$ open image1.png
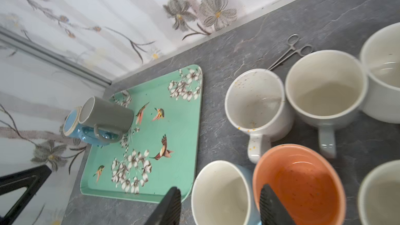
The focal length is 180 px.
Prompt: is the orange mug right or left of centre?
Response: right

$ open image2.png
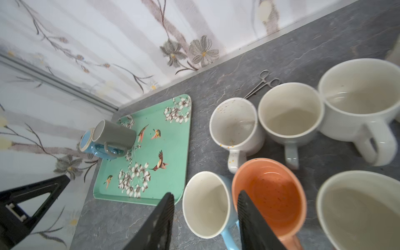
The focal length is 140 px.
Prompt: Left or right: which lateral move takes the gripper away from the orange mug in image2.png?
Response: left

